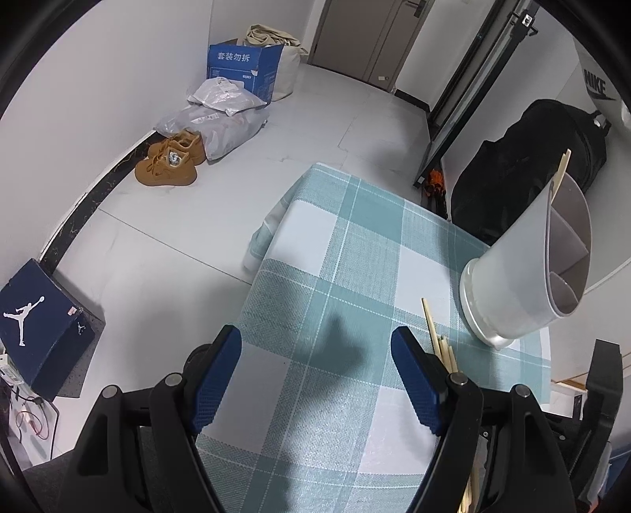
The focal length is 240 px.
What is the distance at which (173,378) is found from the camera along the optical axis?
0.226 ft

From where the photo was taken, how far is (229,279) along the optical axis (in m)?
0.624

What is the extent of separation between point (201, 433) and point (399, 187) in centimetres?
109.9

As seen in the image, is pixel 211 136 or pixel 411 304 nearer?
pixel 411 304

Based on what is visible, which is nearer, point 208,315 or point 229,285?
point 208,315

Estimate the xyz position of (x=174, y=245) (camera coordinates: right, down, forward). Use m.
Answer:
(-0.409, -0.072, 0.626)

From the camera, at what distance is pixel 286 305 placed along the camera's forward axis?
0.608ft

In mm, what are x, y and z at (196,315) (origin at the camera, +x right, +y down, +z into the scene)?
(-301, 115, 558)

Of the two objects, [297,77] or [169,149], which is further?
[297,77]

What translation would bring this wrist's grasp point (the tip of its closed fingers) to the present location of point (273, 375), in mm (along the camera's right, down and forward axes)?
(-29, 39, 27)

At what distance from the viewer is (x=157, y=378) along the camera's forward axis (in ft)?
1.505

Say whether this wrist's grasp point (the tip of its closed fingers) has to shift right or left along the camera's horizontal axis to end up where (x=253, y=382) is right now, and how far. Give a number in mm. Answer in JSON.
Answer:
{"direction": "left", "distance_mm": 42}

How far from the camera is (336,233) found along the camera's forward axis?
232mm

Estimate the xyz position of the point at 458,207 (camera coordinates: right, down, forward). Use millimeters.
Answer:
(361, -158, 524)

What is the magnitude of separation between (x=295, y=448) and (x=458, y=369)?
6.60 inches

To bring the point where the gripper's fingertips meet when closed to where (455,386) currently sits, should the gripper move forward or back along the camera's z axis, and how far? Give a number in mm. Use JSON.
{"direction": "back", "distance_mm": 64}

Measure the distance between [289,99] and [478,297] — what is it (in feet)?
4.885

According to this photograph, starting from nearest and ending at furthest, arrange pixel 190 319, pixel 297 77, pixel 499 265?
pixel 499 265
pixel 190 319
pixel 297 77

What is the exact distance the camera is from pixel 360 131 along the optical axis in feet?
3.884

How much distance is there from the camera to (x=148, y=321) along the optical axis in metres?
0.513

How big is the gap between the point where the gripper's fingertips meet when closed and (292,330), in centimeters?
5.1

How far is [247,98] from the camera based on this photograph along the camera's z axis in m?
0.828

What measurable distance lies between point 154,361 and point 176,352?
0.225 ft

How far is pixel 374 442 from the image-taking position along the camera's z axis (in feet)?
0.487

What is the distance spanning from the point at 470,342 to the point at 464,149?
108.3cm

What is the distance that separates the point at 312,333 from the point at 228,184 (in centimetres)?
75.1

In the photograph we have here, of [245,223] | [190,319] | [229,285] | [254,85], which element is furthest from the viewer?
[254,85]
